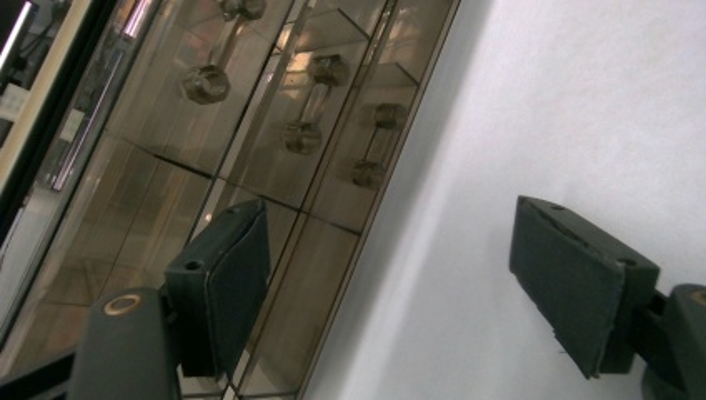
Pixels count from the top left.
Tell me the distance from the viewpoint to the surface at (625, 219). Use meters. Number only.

0.099

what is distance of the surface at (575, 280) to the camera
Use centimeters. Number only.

7.3

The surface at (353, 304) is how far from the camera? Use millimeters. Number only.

153

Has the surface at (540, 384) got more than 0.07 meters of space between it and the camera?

Yes

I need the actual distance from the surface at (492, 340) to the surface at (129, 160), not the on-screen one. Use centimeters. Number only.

11.8

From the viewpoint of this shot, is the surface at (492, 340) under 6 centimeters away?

No

